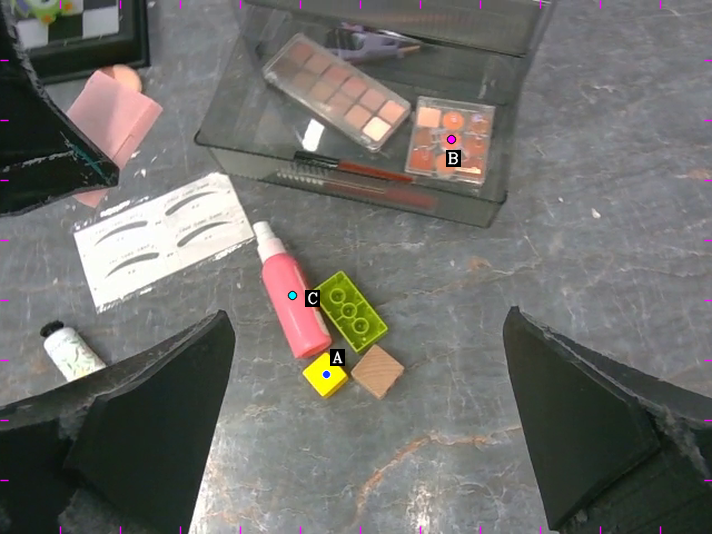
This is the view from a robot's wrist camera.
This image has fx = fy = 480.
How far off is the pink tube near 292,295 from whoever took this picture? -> about 39.2 cm
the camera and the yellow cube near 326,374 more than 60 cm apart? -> no
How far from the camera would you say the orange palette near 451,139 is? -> about 40.0 cm
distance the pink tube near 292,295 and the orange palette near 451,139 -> about 18.5 cm
